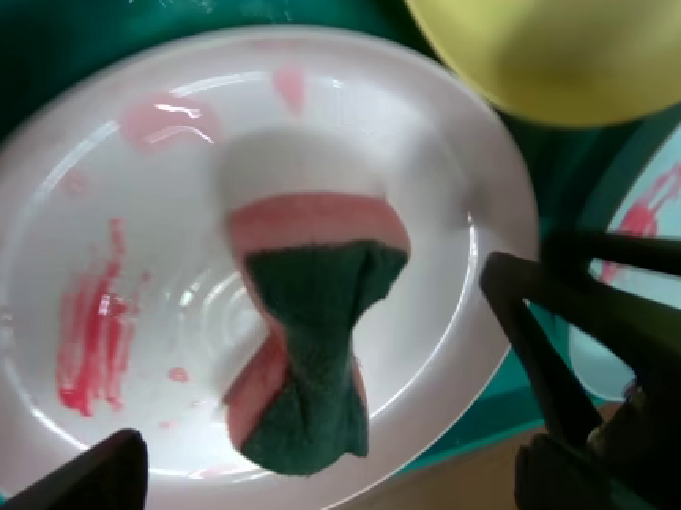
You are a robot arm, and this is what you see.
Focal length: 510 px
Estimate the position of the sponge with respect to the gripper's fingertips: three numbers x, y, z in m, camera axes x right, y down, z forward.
(-0.003, -0.042, 0.043)
